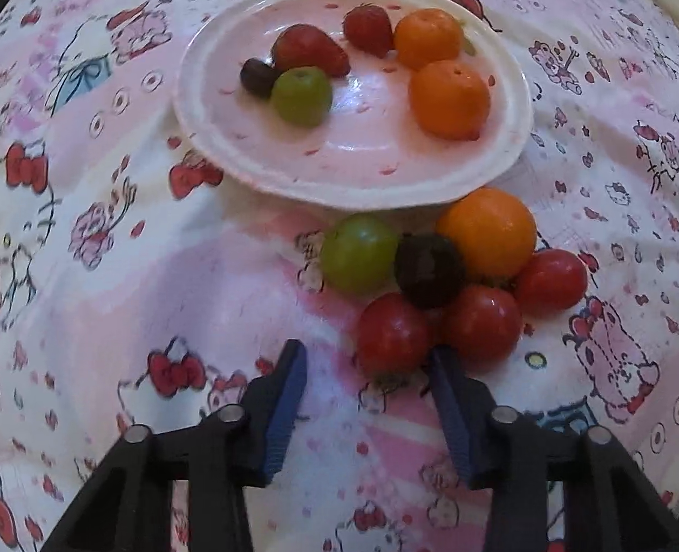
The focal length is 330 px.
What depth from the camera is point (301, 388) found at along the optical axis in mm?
110

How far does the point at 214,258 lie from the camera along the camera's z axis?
0.429 ft

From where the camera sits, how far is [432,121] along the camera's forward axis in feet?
0.473

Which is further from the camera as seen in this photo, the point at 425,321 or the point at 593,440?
the point at 425,321

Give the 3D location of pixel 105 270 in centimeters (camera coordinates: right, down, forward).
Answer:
(-10.3, -0.1, 11.9)

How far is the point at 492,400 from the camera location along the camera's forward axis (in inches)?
3.17

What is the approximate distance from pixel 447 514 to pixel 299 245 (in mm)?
120

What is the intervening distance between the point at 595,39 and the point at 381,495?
0.374 meters

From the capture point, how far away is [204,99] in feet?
0.471

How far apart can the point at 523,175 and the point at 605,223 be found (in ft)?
0.191

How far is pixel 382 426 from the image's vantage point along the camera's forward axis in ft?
0.387

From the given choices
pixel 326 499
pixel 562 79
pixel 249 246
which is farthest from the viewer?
pixel 562 79

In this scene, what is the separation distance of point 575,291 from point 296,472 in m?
0.134

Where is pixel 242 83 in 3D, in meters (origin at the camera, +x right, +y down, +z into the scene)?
(-0.056, -0.105, 0.155)

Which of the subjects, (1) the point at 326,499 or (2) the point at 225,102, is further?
(2) the point at 225,102

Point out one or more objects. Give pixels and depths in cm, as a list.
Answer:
- plate (517, 99): 14.7 cm
- green grape (359, 255): 11.8 cm
- bed cover (94, 179): 14.4 cm
- dark grape (429, 271): 11.0 cm

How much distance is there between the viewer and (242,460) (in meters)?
0.068

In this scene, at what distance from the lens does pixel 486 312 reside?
0.355 feet
